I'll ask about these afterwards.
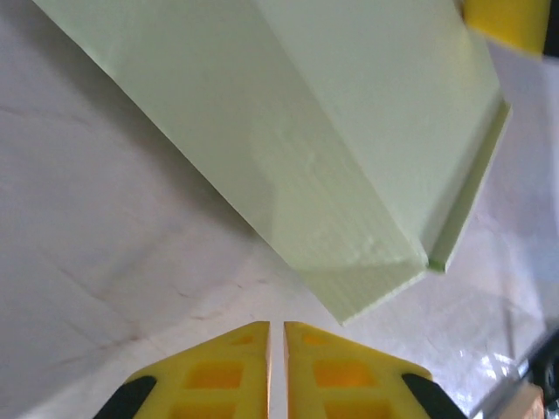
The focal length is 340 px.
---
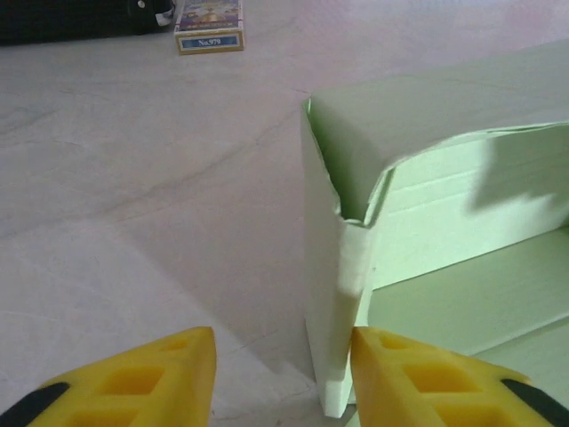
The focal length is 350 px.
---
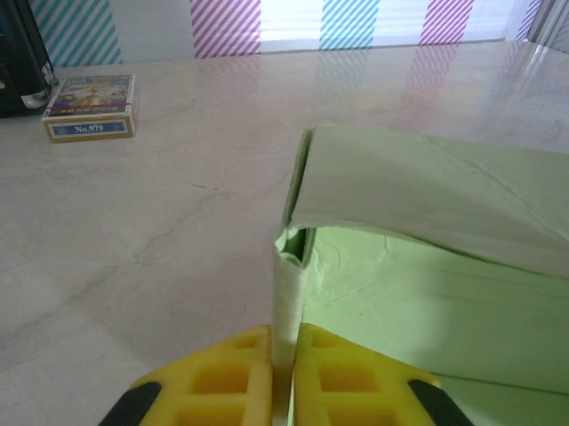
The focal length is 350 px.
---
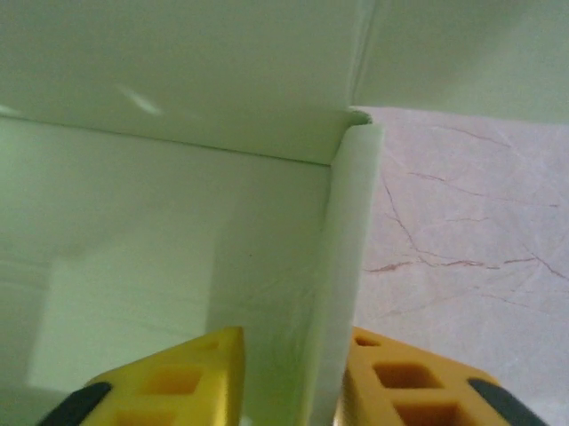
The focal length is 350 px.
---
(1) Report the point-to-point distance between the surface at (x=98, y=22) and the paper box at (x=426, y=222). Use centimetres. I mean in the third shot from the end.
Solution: 34.7
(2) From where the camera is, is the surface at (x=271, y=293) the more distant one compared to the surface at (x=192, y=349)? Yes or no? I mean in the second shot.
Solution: Yes.
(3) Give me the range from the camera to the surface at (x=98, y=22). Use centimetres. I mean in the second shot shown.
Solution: 32.2
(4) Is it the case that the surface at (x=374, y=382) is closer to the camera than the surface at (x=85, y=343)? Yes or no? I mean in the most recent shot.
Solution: Yes.
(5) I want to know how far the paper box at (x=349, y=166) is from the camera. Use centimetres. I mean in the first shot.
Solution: 10.4
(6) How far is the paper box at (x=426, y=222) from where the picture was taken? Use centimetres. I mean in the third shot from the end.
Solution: 13.0
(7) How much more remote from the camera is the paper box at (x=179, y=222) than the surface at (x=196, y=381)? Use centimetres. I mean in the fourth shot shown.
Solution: 4.1
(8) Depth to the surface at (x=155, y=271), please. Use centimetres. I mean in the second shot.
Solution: 17.0
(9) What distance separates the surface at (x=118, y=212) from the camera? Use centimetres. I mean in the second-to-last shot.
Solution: 20.3
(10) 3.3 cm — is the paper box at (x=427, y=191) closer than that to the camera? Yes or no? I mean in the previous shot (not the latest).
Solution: No.
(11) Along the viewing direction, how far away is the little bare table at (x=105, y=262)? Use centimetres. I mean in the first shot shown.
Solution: 10.2
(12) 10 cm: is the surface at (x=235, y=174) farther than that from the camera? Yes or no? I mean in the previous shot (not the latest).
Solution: Yes.
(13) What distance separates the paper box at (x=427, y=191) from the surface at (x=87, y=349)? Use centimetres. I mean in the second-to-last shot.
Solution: 14.2
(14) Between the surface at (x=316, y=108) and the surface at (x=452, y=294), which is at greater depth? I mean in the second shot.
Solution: surface at (x=452, y=294)
